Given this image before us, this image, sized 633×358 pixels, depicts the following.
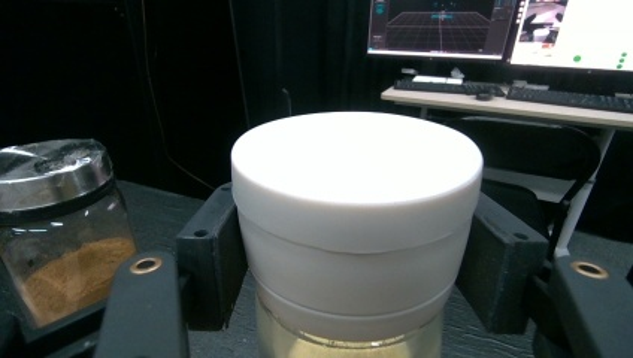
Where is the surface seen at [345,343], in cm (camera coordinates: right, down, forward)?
(0.6, 3.5, 7.0)

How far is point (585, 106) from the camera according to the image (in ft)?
4.146

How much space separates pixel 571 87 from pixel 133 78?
1.988m

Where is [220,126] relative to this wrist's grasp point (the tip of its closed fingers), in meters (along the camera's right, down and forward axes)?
(-0.377, -0.218, 1.140)

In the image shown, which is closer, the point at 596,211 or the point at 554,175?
the point at 554,175

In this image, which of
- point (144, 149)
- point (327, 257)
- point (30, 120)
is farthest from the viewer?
point (144, 149)

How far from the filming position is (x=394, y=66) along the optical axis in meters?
1.949

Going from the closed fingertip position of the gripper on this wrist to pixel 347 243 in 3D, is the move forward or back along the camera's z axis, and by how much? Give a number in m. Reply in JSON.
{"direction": "back", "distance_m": 0.053}

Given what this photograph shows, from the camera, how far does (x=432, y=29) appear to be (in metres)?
1.666

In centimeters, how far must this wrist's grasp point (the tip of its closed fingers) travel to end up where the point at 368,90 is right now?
212.4

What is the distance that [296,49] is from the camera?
1674mm

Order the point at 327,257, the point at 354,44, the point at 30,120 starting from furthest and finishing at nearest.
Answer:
the point at 354,44
the point at 30,120
the point at 327,257

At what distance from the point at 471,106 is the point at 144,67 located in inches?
51.86

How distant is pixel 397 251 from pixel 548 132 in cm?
111.9

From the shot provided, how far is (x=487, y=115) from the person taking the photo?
1315 mm

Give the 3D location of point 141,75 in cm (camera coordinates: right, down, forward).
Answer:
(-69.4, -41.8, 128.1)

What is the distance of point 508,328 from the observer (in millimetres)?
75

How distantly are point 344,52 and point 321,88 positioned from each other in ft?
0.877

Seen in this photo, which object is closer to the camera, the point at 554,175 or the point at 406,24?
the point at 554,175

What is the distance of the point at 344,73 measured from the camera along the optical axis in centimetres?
214.9

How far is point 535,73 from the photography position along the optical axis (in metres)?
1.604

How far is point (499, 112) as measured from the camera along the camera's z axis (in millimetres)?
1284

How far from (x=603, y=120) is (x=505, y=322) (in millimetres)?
1442

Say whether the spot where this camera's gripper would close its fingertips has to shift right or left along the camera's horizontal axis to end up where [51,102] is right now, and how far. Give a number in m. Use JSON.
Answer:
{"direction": "left", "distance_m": 0.888}

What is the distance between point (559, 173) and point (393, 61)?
1.178 metres

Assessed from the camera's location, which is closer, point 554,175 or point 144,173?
point 554,175

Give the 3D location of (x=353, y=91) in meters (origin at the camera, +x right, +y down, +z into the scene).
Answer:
(0.252, -0.596, 2.180)
